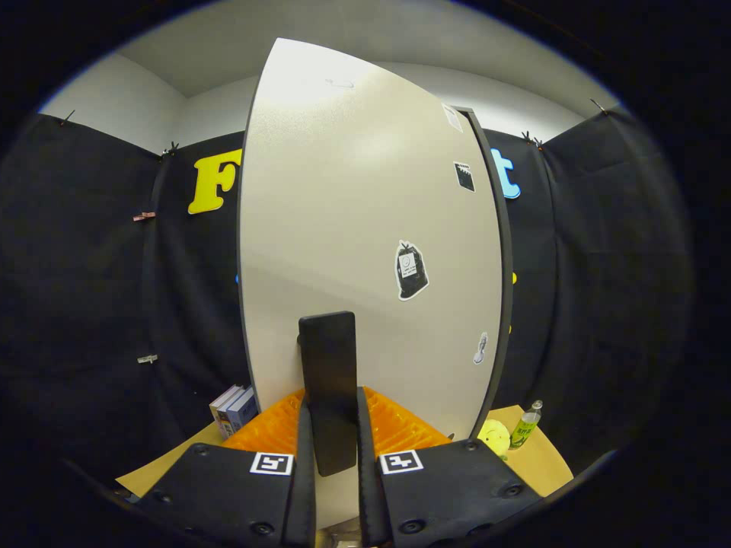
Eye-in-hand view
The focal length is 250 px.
How far back from the lens is the spot at pixel [538, 215] in inches? Just the number. -> 36.4
depth of the yellow ball located at [495, 436]
(in inches) Just the number. -> 18.6
What's the z-distance of the spot at pixel [217, 140] from the camera in inches? Just the number. -> 32.4
